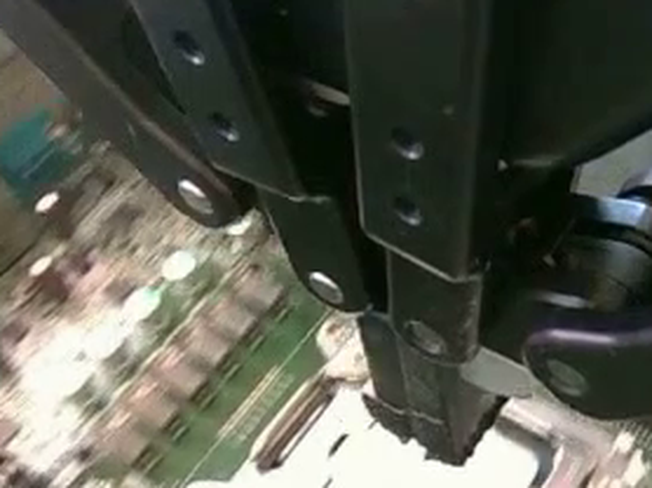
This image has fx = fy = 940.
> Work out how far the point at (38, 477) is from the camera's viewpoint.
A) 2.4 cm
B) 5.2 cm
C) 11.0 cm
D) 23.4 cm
D)
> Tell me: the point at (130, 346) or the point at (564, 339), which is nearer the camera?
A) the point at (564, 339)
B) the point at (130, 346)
A)
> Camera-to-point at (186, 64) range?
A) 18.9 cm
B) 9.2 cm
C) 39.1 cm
B)
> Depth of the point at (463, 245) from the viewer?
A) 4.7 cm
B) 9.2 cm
B)
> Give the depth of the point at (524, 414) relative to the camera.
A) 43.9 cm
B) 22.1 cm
B)
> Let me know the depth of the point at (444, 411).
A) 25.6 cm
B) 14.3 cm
B)
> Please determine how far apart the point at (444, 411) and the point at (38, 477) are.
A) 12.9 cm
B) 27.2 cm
A)
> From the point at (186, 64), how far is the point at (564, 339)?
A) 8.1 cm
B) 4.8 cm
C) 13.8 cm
B)
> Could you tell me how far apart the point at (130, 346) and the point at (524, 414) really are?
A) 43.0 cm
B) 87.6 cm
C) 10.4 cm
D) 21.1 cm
C)
